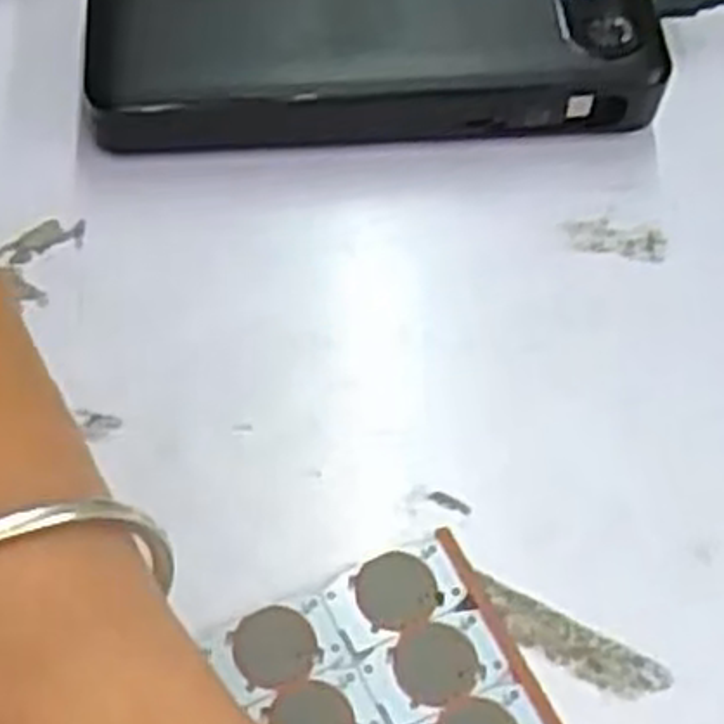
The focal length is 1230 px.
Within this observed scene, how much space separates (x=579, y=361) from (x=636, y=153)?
0.071 m

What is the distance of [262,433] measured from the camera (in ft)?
0.986

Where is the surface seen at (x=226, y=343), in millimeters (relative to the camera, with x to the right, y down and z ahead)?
(-35, -5, 313)

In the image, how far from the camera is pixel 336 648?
0.271m

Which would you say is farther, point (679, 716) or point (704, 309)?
point (704, 309)

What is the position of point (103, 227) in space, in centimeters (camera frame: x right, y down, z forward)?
(-7.1, -3.7, 33.0)

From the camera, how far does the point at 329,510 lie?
290 mm

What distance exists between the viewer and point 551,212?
0.339 meters

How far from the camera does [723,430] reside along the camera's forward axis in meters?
0.313

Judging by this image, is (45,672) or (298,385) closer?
(45,672)

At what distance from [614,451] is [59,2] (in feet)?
0.717

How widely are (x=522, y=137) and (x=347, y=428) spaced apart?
0.342 ft

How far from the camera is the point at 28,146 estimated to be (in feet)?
1.314

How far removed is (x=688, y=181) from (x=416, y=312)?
90 millimetres

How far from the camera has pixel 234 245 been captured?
13.01 inches

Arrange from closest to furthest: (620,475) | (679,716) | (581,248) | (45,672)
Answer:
(45,672)
(679,716)
(620,475)
(581,248)

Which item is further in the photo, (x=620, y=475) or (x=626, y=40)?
(x=626, y=40)

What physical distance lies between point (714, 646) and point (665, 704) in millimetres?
18

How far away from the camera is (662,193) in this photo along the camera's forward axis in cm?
34.6

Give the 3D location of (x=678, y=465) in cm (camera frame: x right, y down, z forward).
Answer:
(7.6, 2.5, 30.7)

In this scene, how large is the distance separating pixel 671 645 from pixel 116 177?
18.7 cm

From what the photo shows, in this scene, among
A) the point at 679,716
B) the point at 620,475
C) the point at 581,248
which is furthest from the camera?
the point at 581,248

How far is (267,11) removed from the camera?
1.115 ft
